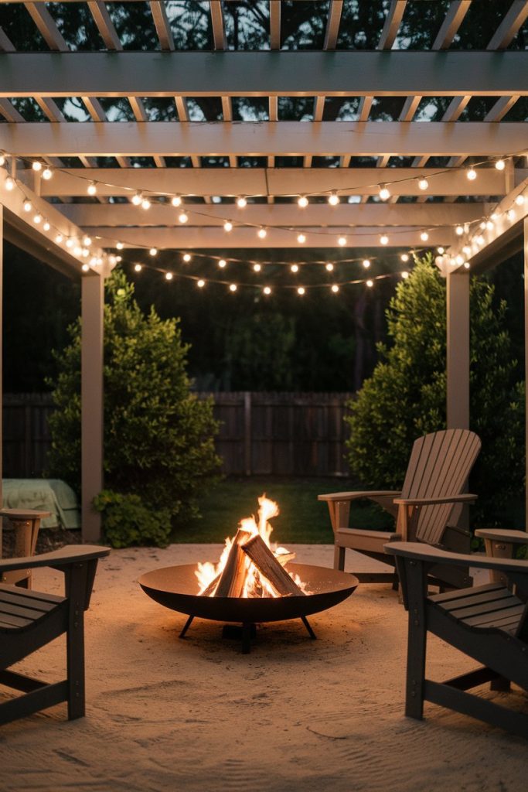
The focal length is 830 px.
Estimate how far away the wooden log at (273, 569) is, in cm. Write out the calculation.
Edge pixels: (249, 538), (294, 596)
Physical span ≈ 34.7 cm
Span in pixels = sqrt((294 - 249)^2 + (596 - 538)^2) = 73 px
Distance = focal length * physical span / span in pixels = 830 * 34.7 / 73 = 394.5 cm
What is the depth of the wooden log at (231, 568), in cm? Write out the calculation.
Edge pixels: (248, 532), (224, 597)
Physical span ≈ 33.0 cm
Span in pixels = sqrt((248 - 224)^2 + (597 - 532)^2) = 69 px
Distance = focal length * physical span / span in pixels = 830 * 33.0 / 69 = 397.0 cm
